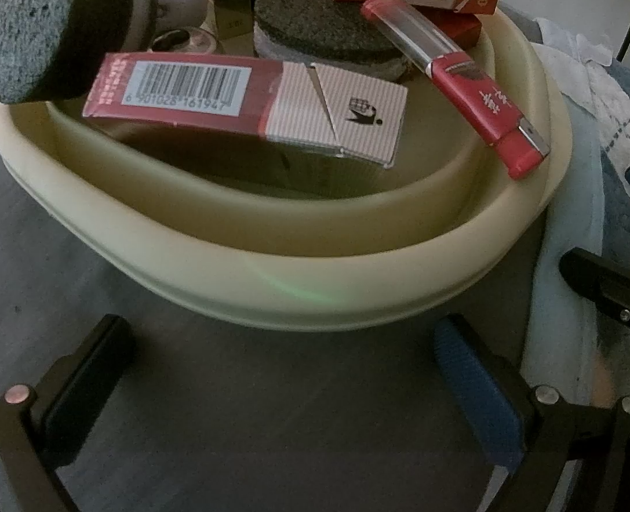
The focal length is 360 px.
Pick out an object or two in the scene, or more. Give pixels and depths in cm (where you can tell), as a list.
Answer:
- flat sponge disc (320, 21)
- red-and-white box (245, 100): 8.5 cm
- cream basin (343, 294): 7.6 cm

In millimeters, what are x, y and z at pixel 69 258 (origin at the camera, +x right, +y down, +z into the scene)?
(-108, 3, 132)

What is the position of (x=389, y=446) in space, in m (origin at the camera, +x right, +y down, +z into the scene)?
(0.028, 0.069, 0.114)

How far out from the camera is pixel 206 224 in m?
0.092

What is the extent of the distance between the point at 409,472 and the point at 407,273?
8.2cm

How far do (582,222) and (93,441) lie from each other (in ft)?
0.858

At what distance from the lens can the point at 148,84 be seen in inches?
3.33

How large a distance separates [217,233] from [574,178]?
0.705 feet

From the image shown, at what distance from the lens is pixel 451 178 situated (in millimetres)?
106

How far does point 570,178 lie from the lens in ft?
0.591

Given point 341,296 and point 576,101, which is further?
point 576,101

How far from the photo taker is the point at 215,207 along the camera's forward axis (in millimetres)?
90

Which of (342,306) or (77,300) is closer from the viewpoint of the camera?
(342,306)

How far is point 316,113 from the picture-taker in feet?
0.277

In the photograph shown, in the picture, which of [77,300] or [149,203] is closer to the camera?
[149,203]

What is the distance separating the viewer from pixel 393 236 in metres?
0.101

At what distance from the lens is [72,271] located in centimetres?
12.9

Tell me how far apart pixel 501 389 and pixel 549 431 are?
21mm
